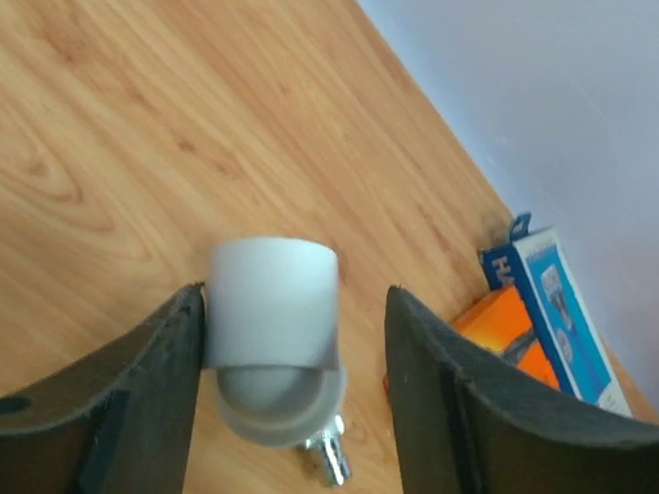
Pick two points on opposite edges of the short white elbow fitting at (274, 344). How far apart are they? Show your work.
True size ≈ 5.5 cm
Edges: (272, 237), (277, 445)
Size in pixels = √((277 - 272)² + (445 - 237)²) = 208 px
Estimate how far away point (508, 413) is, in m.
0.07
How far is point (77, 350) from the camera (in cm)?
20.2
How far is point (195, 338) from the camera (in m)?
0.13
